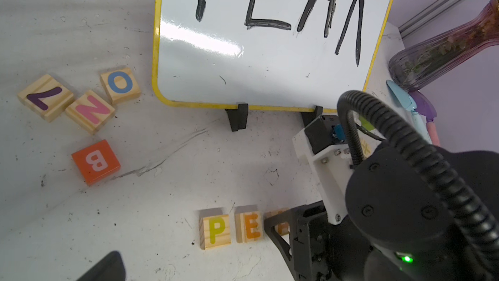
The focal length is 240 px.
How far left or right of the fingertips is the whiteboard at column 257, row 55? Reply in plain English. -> Roughly 12 mm to the right for the whiteboard at column 257, row 55.
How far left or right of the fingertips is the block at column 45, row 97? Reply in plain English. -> Roughly 182 mm to the left for the block at column 45, row 97.
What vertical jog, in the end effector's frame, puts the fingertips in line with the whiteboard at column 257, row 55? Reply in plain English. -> Just 29 mm up.
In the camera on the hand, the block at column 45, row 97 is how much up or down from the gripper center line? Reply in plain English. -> Looks like 15 mm up.
